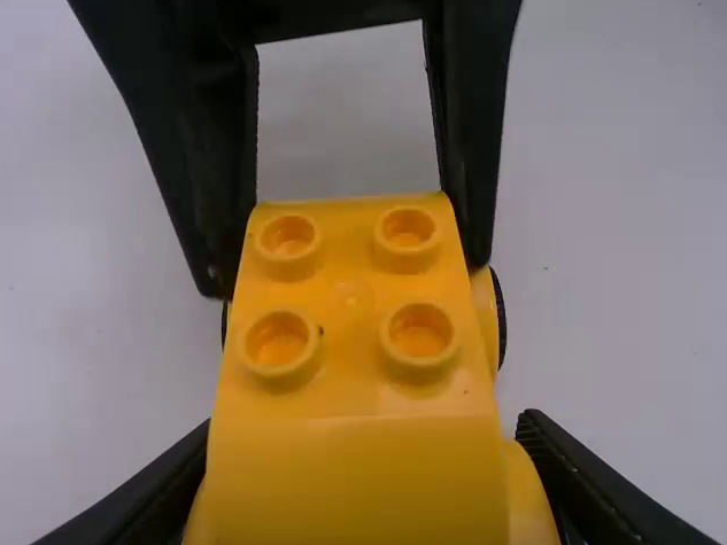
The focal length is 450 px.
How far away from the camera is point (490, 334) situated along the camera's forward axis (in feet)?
0.258

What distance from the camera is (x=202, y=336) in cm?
12.4

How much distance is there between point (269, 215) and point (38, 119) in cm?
18.7

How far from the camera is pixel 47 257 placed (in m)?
0.144

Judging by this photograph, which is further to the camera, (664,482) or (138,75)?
(664,482)

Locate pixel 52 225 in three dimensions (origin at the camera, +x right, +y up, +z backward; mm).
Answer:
(-106, 16, -154)

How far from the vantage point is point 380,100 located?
193mm

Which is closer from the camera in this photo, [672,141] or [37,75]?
[672,141]

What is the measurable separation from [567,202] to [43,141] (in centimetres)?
20.6

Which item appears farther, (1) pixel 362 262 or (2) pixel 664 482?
(2) pixel 664 482

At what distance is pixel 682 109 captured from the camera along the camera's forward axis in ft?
0.596

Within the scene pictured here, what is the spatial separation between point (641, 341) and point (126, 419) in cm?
13.3

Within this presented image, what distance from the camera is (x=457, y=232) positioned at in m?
0.068

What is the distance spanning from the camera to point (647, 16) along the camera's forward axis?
23.5 cm

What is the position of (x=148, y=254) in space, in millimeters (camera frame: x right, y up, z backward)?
(-68, 6, -144)

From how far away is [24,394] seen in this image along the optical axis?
0.378ft

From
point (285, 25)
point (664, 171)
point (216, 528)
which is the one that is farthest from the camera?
point (664, 171)

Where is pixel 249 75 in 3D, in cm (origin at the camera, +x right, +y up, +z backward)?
(-2.7, 4.7, -10.7)

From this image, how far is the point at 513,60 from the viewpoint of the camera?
0.211 metres

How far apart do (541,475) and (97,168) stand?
0.181 meters

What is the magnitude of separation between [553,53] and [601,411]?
18.0 centimetres

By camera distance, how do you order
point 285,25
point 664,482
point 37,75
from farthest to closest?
point 37,75
point 285,25
point 664,482
